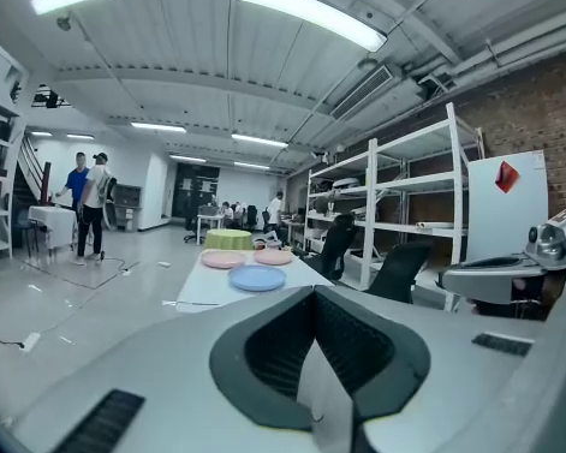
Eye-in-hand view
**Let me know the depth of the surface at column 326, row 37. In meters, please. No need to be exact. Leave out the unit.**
1.23

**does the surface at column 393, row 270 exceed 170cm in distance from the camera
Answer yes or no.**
no

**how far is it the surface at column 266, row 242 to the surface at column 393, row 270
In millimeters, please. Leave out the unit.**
2839

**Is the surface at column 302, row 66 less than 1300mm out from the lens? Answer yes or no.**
no

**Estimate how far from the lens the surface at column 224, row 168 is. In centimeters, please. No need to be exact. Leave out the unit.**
581

